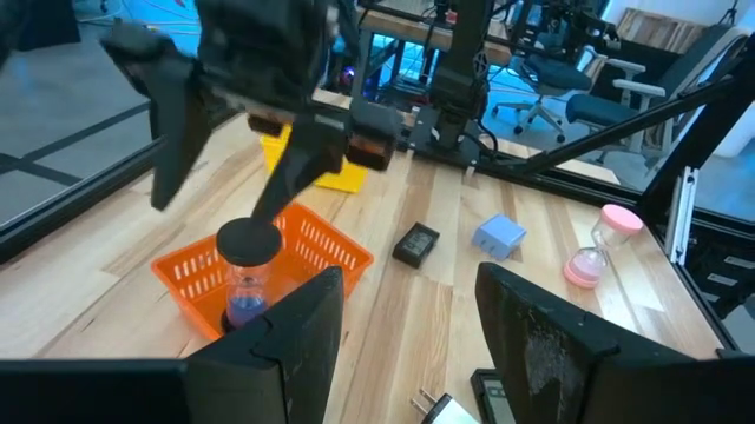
width of the black timer at x=415, y=245: 0.035 meters
width of the blue block: 0.047 meters
direct distance the orange basket at x=319, y=247–the blue block at x=499, y=234: 0.229 meters
closer to viewer the orange basket vs the black timer at x=415, y=245: The orange basket
viewer distance to the blue block: 0.478 meters
